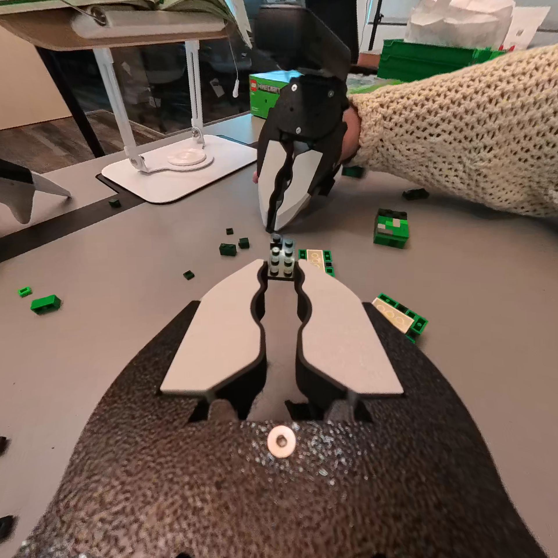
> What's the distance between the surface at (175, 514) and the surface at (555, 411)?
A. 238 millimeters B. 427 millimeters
A
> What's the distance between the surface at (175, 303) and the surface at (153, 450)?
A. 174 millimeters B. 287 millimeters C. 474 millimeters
A
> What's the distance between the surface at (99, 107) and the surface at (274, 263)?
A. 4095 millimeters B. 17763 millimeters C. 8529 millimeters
A
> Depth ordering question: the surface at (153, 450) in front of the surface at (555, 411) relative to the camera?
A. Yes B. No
A
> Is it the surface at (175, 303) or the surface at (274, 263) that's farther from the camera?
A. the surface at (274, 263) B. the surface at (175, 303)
B
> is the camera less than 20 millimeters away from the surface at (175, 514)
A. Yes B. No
B
